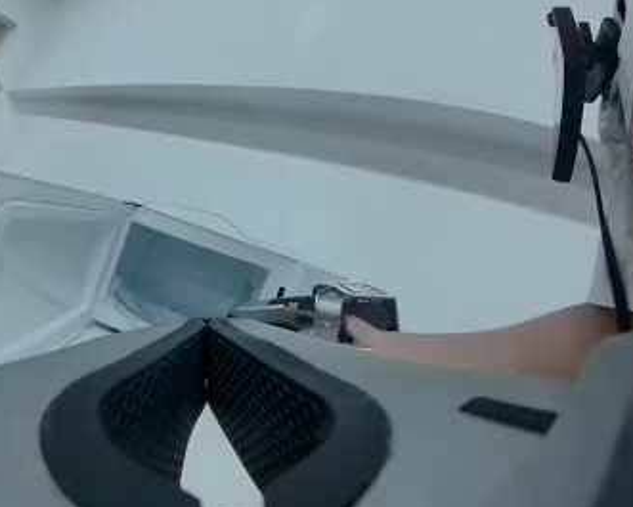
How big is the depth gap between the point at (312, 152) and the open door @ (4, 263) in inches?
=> 30 inches.
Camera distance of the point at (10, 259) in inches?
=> 6 inches.
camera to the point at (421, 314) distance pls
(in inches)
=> 33 inches.
